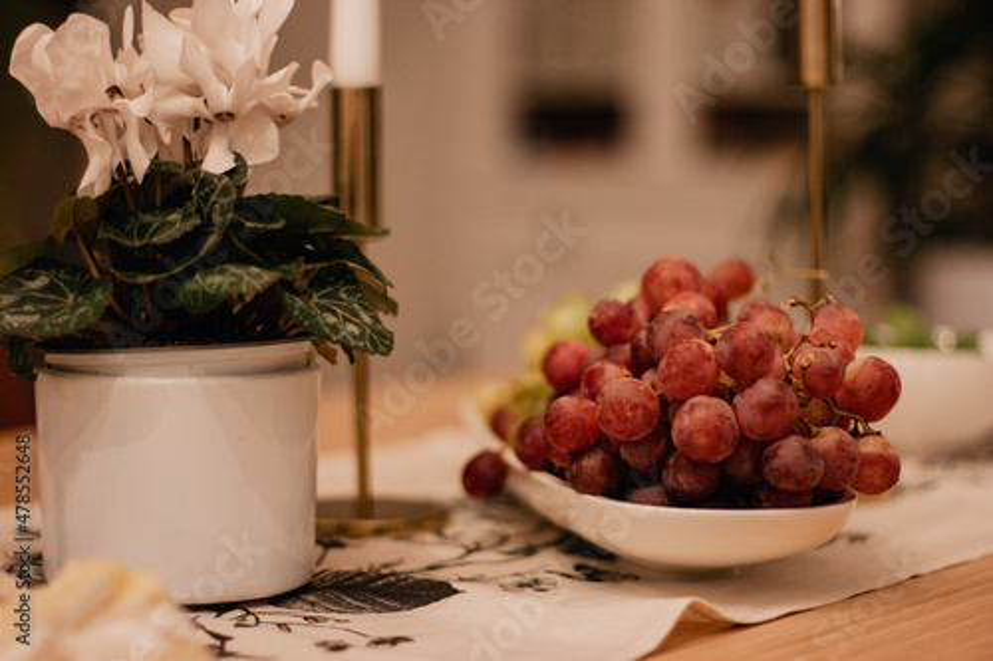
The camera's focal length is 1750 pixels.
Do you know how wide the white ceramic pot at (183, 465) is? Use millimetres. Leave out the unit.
98
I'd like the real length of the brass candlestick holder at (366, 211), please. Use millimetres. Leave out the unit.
195
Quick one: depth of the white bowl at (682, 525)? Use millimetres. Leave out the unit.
628
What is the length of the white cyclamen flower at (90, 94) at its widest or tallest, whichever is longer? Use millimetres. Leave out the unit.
63
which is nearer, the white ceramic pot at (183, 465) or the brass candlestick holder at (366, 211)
white ceramic pot
